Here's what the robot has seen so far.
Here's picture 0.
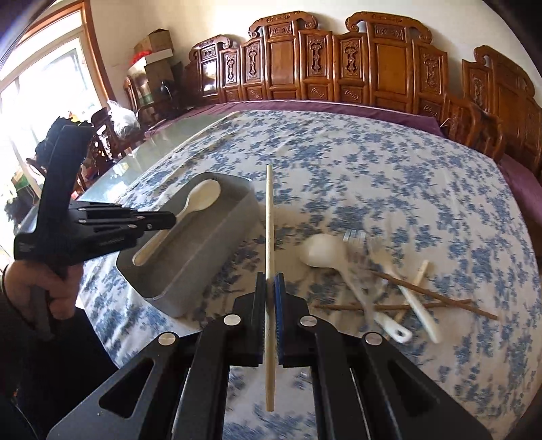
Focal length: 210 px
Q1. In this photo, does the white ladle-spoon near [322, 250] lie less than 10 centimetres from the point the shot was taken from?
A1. No.

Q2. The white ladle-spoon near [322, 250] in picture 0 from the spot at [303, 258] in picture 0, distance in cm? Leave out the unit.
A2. 2.8

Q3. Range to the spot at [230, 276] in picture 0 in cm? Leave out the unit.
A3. 25.4

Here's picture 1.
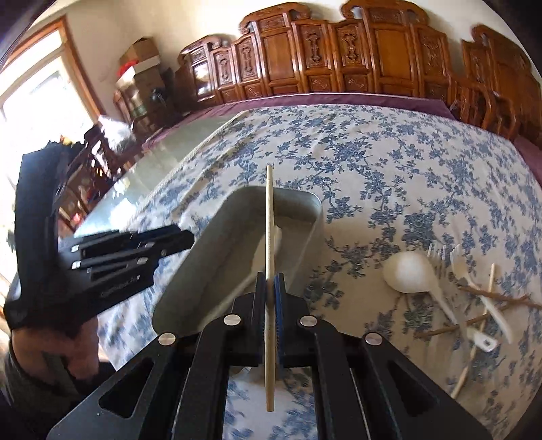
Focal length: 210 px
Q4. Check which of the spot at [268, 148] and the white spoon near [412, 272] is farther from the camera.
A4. spot at [268, 148]

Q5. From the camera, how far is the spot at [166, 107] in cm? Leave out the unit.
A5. 142.8

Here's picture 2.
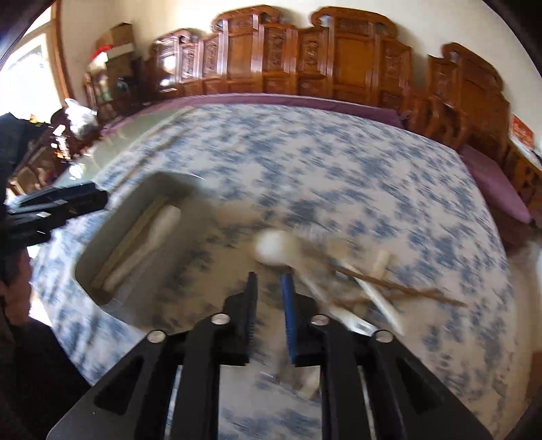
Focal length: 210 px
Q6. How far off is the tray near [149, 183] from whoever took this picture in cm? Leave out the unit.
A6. 29.3

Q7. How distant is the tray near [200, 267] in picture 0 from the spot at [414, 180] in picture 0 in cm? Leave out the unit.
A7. 38.9

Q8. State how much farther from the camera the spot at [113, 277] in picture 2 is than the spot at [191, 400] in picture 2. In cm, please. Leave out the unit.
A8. 18.3

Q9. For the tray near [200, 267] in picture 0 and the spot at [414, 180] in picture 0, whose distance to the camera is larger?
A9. spot at [414, 180] in picture 0

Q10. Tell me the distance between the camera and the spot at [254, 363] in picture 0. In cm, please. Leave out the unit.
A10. 6.8

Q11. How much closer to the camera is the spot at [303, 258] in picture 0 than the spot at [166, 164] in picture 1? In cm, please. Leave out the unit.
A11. 32.4

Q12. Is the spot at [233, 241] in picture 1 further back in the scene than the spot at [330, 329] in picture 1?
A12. Yes.

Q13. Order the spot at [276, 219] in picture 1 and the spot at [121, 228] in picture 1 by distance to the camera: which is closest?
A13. spot at [276, 219] in picture 1

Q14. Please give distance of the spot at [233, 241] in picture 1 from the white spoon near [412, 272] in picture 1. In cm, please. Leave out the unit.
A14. 22.4

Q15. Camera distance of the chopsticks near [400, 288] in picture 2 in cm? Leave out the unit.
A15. 20.6

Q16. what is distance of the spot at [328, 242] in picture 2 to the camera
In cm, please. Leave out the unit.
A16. 25.7

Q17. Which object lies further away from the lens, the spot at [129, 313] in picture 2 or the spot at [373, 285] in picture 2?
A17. spot at [373, 285] in picture 2

